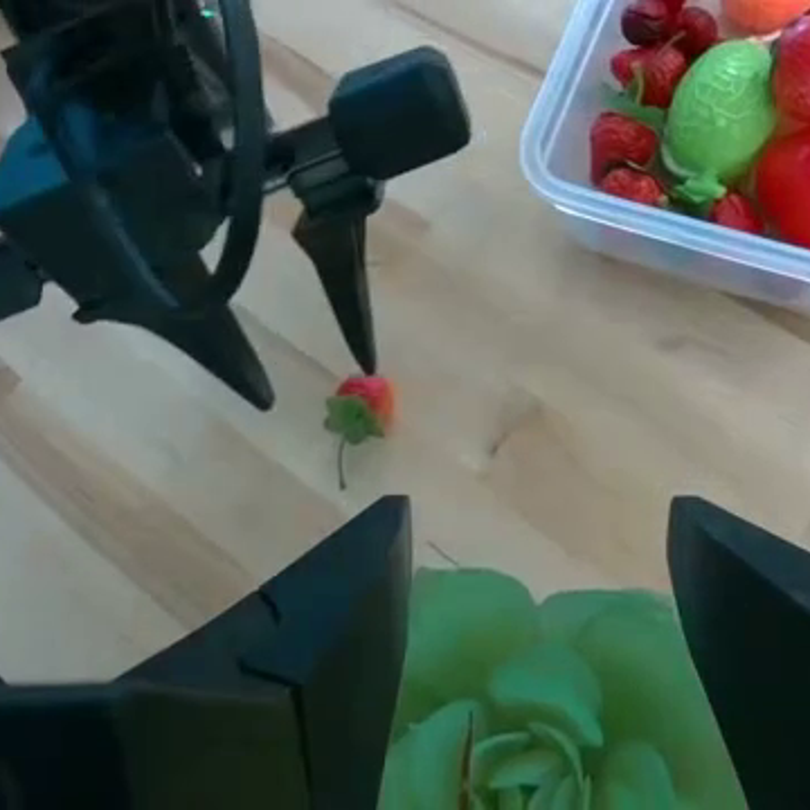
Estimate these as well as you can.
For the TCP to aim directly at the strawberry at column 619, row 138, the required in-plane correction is 46 millimeters right and 51 millimeters up.
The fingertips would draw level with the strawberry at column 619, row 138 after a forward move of 251 millimeters.
